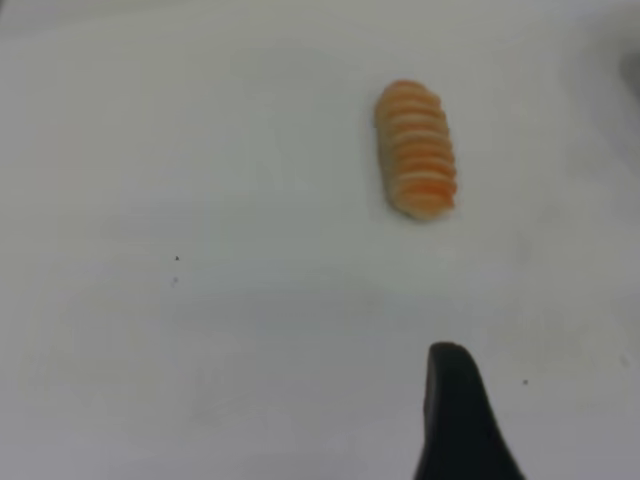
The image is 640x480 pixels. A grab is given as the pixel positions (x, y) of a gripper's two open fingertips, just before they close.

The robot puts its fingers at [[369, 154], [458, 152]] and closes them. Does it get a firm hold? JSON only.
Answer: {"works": true}

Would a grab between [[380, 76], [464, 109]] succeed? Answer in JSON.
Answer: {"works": false, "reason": "slips"}

